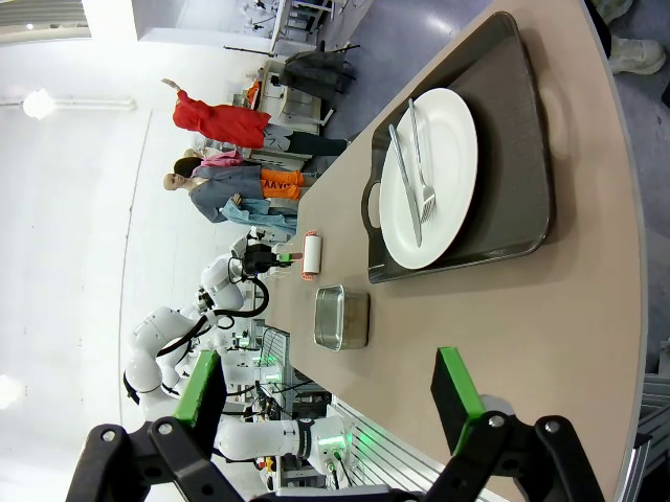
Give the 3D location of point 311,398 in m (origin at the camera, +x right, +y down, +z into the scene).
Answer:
(-0.150, 0.852, 2.188)

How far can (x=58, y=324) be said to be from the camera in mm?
3859

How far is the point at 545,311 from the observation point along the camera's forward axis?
31.9 centimetres

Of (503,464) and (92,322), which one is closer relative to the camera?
(503,464)

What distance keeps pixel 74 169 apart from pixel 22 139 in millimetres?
1035

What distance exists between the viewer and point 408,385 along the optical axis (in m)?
0.536

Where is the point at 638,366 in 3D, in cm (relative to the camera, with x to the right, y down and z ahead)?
(23.0, 8.3, 21.5)

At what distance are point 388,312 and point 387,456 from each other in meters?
0.460

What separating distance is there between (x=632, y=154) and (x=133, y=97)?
17.851 ft

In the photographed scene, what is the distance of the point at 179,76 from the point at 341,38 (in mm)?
2135

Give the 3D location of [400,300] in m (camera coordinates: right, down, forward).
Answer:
(0.101, 0.067, 0.592)

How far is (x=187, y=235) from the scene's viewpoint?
4531 millimetres

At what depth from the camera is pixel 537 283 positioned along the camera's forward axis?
0.333 meters

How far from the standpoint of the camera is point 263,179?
3688 millimetres

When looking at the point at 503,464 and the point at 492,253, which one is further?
the point at 492,253

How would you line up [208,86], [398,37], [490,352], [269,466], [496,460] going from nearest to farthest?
[496,460] → [490,352] → [269,466] → [398,37] → [208,86]

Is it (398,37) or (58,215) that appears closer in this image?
(398,37)

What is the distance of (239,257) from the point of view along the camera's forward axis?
1198mm

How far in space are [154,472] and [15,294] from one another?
17.772 ft

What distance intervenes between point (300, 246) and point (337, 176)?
35.0 centimetres

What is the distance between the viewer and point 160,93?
4.378 metres

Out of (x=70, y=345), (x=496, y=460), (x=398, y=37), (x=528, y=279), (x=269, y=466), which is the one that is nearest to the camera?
(x=496, y=460)

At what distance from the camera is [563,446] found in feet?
0.292
